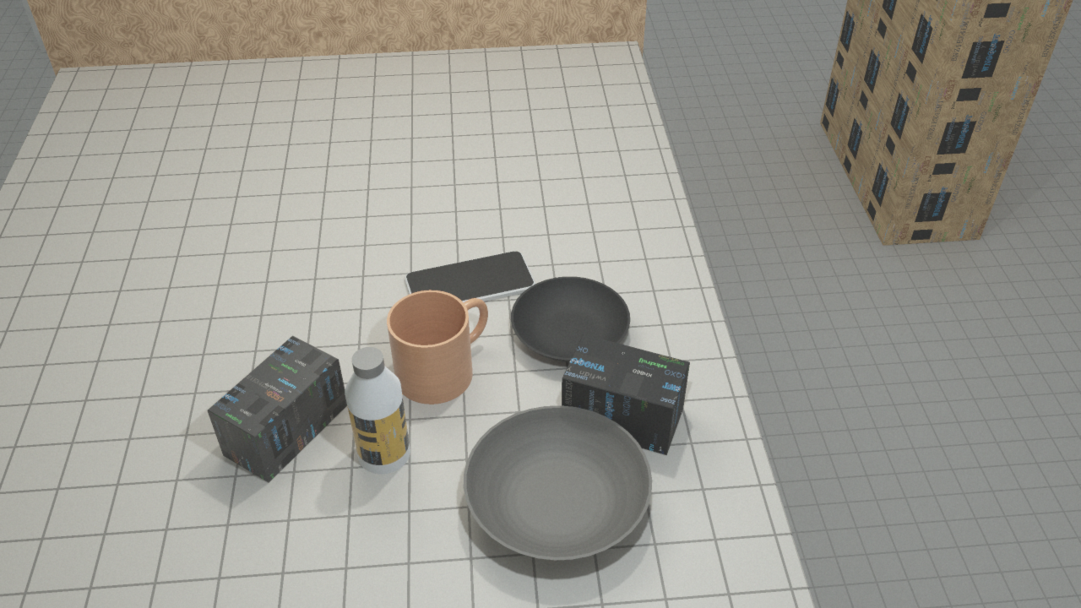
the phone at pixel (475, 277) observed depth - 1.25 m.
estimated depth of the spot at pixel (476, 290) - 1.23 m.
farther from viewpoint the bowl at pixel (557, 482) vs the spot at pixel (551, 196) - The spot at pixel (551, 196).
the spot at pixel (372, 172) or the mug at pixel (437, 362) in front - The mug at pixel (437, 362).
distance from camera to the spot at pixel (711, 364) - 1.15 m.
